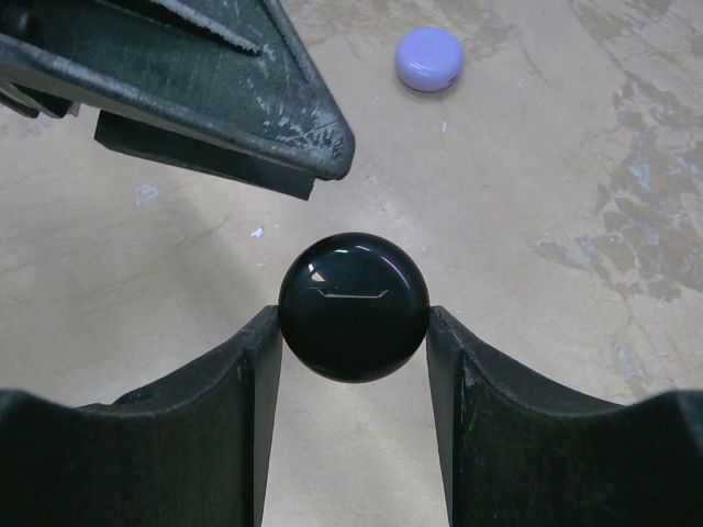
A grasp on the lilac earbud at (428, 54) requires a jaw opening of about 4.7 cm.
The estimated depth of the lilac earbud at (428, 54) from the camera is 30.3 cm.
